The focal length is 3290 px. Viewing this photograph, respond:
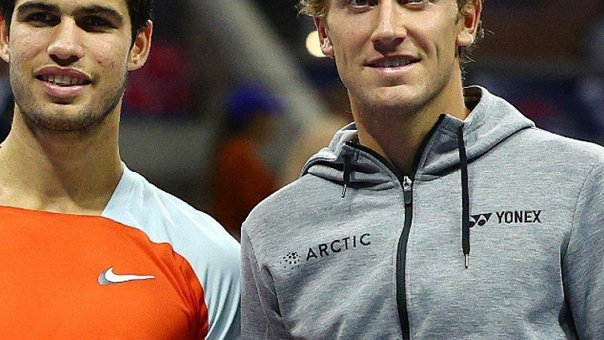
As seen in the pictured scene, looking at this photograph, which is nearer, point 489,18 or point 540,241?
point 540,241

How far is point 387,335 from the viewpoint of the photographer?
4.87 metres

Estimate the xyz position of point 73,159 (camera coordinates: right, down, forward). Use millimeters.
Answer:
(-383, -18, 5521)

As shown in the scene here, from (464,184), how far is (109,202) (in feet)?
2.86

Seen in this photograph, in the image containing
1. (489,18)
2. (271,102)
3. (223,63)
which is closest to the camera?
(271,102)

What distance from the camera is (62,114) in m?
5.29

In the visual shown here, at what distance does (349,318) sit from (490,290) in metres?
0.24

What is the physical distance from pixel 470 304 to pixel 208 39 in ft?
58.2

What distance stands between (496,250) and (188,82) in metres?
17.5

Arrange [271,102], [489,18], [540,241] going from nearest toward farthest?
[540,241], [271,102], [489,18]

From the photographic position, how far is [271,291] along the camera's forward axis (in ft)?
17.1

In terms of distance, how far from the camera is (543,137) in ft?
16.5

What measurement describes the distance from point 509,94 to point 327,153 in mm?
17161

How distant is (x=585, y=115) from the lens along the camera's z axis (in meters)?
22.5

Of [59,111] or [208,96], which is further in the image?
[208,96]

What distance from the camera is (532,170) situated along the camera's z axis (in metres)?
4.94

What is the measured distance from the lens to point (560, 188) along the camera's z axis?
4.86 meters

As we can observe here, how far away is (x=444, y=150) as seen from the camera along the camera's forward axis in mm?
5028

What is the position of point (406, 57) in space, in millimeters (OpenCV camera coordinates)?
(155, -166, 4871)

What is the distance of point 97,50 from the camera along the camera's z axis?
528 centimetres

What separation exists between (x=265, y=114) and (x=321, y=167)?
1103cm

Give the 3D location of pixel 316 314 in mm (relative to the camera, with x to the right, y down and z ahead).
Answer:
(21, 219, 5016)
